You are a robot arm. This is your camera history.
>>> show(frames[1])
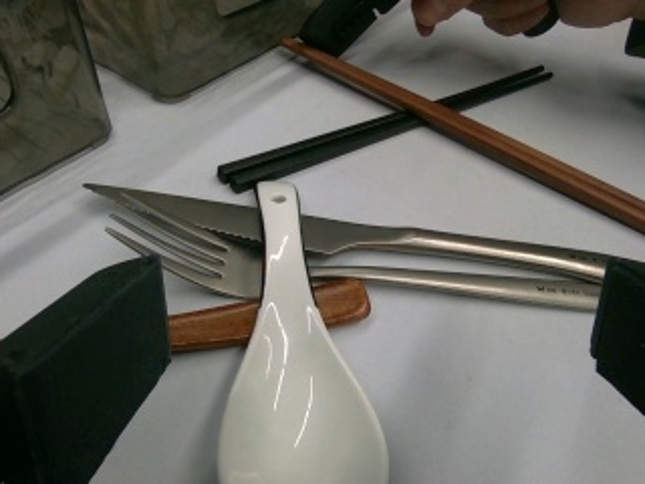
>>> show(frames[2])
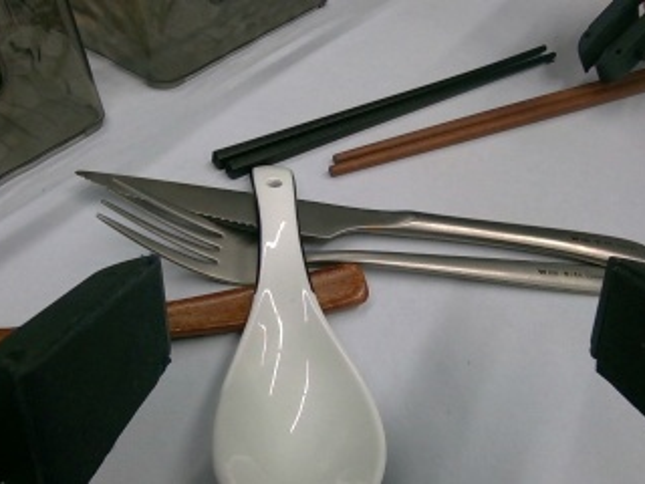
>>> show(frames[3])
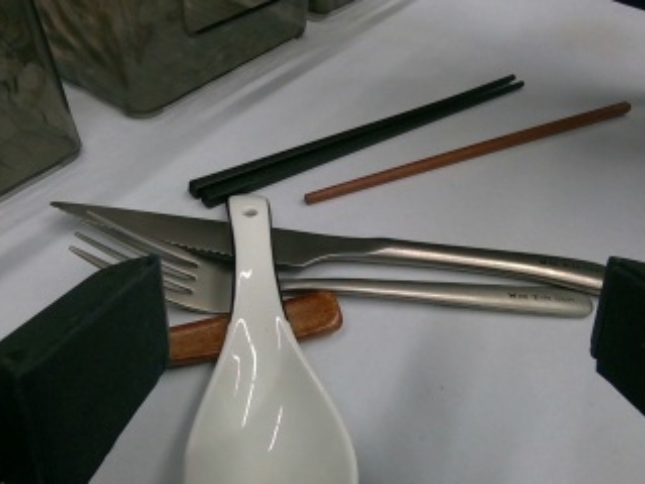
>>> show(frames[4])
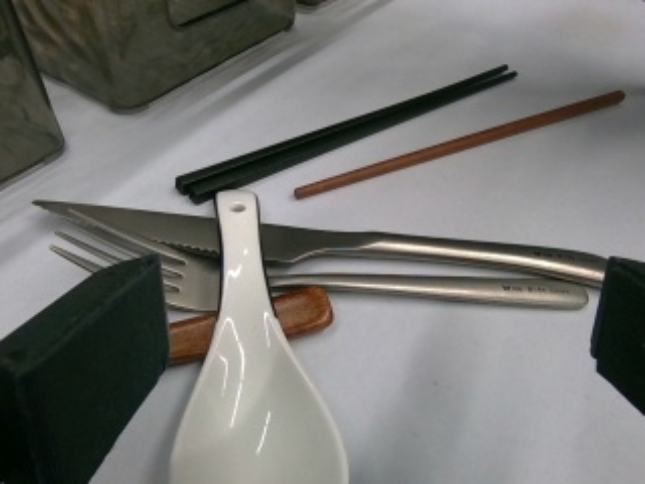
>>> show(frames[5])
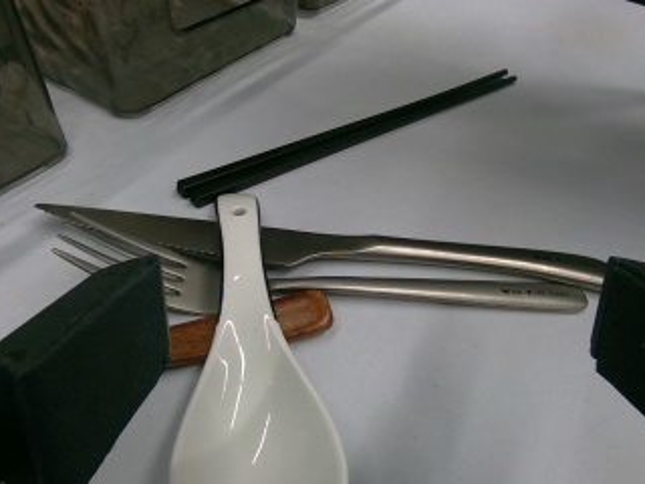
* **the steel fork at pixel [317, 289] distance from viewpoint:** 15.8 centimeters
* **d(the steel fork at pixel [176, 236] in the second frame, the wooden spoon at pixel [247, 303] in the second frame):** 3.6 centimeters
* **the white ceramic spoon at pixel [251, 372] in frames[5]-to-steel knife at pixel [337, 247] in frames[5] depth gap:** 4.3 centimeters
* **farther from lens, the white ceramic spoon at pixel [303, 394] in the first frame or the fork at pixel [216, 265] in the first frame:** The fork
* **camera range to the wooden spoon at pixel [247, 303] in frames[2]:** 14.2 centimeters
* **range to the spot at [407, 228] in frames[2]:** 17.1 centimeters
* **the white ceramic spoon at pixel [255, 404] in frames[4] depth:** 12.1 centimeters
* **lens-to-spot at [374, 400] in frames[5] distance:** 13.8 centimeters
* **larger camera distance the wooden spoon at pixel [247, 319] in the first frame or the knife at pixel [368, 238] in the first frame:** The knife
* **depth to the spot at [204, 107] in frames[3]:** 23.4 centimeters
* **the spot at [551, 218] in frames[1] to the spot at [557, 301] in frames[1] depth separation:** 3.6 centimeters
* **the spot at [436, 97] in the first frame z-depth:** 25.8 centimeters
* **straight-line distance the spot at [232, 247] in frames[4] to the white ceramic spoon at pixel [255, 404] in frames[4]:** 5.6 centimeters
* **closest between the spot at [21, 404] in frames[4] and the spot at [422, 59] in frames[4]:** The spot at [21, 404] in frames[4]
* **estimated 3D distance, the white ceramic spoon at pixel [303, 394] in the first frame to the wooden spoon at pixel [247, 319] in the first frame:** 3.3 centimeters
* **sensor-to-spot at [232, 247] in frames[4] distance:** 15.4 centimeters
